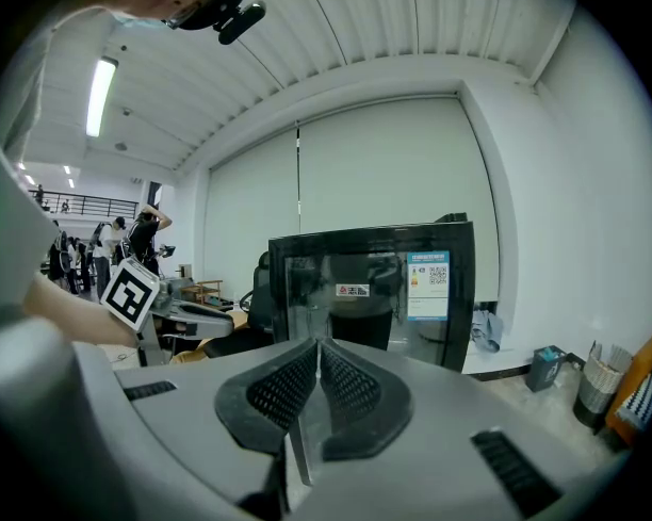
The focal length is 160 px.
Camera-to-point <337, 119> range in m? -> 1.37
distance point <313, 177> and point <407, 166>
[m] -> 0.87
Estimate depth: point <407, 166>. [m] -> 1.16
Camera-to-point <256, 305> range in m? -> 1.36
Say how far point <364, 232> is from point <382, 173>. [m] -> 1.29
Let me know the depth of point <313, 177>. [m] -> 1.48
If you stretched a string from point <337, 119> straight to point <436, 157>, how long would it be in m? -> 1.06
